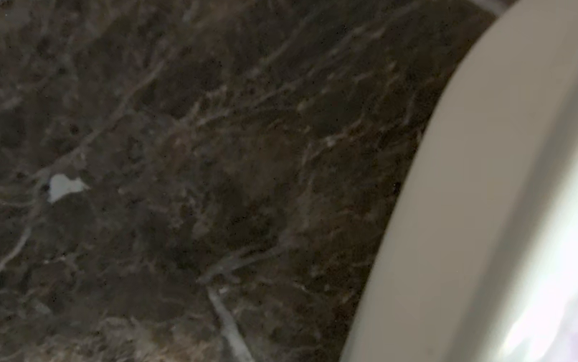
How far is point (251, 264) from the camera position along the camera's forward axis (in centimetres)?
11.8

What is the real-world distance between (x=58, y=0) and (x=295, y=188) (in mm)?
63

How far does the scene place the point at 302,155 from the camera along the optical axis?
0.379ft

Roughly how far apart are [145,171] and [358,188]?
0.050 meters

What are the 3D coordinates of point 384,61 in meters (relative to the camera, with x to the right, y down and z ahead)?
(0.023, -0.025, 0.114)

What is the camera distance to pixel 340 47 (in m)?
0.113

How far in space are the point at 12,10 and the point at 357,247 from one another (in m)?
0.091

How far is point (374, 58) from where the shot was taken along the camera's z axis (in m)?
0.114

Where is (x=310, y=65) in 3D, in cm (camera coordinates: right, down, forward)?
(0.5, -2.4, 11.3)

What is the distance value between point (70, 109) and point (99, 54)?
0.013 metres

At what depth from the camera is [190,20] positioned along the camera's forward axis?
0.112 metres

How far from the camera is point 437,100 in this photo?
11.5cm

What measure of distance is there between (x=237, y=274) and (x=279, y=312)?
0.014 m

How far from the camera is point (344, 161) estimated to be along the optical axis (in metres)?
0.116

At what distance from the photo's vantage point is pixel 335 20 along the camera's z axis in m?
0.113

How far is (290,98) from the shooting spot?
114 mm

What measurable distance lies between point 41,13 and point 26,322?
0.218 ft

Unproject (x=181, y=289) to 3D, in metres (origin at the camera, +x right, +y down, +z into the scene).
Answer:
(-0.026, 0.025, 0.118)
